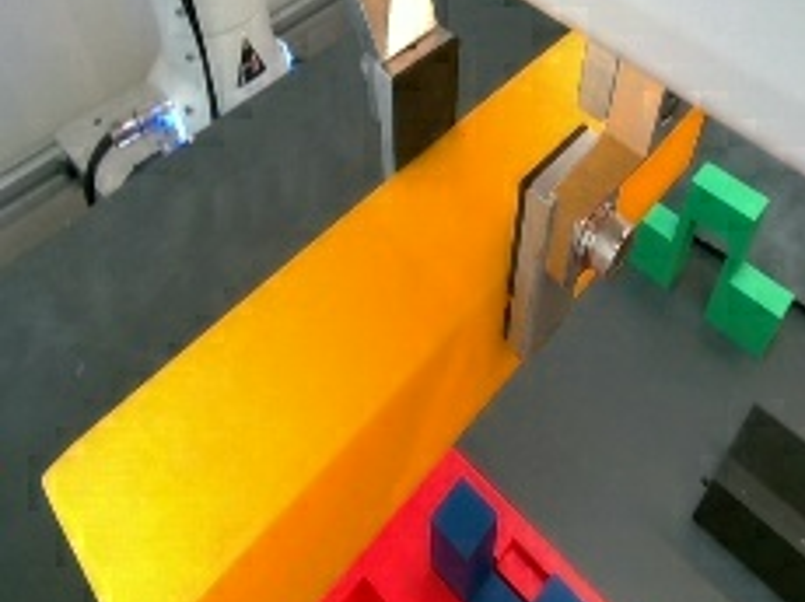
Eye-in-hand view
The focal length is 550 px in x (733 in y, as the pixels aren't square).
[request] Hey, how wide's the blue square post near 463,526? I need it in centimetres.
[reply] Probably around 3.9 cm.
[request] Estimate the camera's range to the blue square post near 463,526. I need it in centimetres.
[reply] Maybe 32.7 cm.
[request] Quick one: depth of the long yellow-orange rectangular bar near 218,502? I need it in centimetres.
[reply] The depth is 10.7 cm.
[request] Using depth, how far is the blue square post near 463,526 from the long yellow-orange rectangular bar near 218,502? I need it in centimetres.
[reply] Estimated: 23.3 cm.
